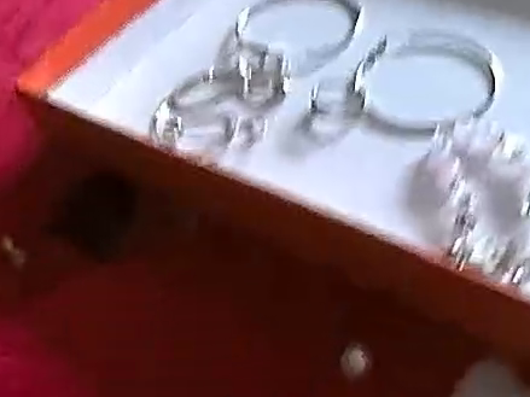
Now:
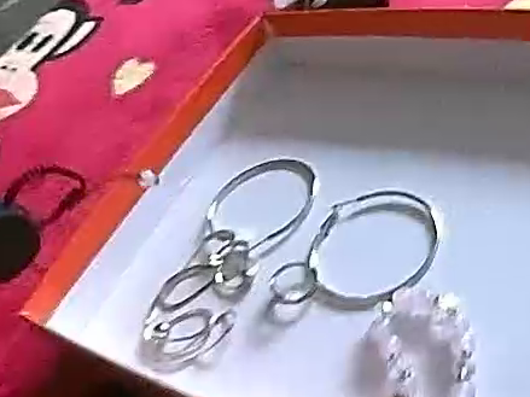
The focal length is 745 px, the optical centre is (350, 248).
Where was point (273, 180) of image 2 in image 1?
[311, 8]
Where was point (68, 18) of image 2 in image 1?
out of view
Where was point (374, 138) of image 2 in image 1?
out of view
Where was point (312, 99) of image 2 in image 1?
out of view
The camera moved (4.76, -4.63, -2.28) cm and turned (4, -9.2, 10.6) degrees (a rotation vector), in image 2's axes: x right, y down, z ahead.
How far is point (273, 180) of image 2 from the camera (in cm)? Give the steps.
Same point in image 1: (311, 8)
Lens distortion: too large to triangulate
Depth ≈ 31.2 cm
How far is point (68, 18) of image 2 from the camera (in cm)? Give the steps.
Same point in image 1: out of view, so can't triangulate
Depth ≈ 52.4 cm
